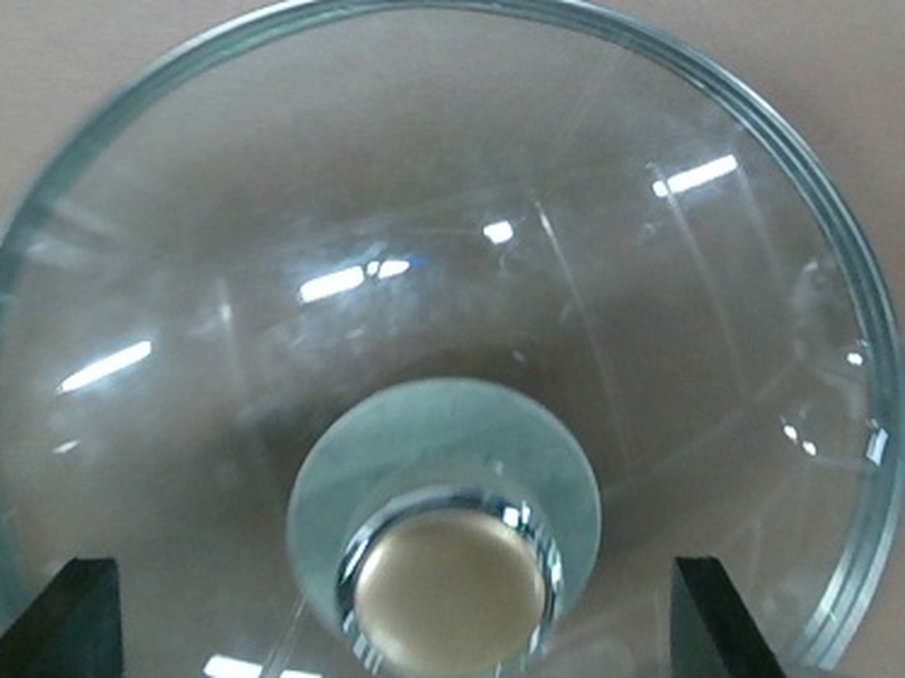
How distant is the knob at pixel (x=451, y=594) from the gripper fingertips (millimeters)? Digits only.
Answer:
18
